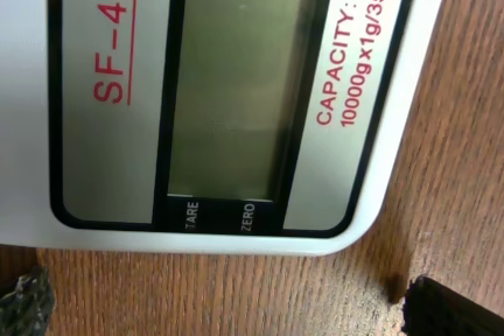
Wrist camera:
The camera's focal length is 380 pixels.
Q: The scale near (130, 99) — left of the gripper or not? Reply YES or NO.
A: YES
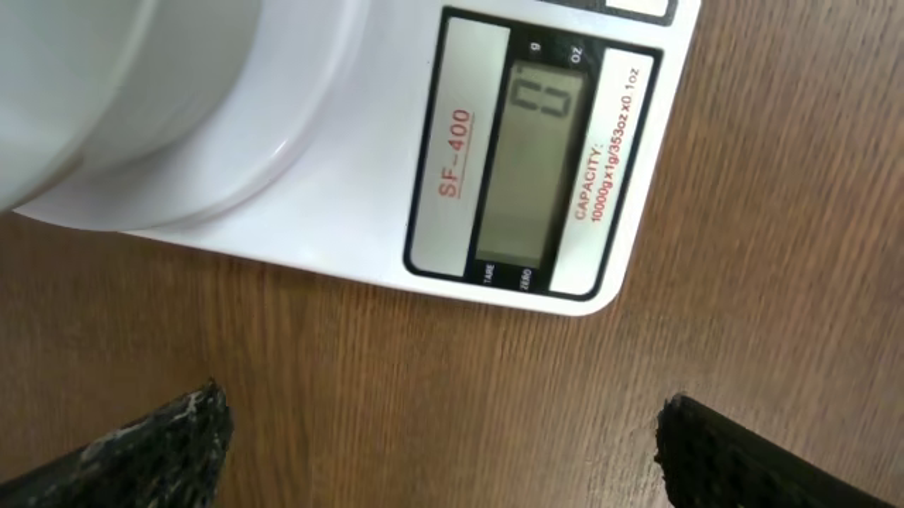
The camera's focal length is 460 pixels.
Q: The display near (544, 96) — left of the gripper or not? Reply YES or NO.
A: NO
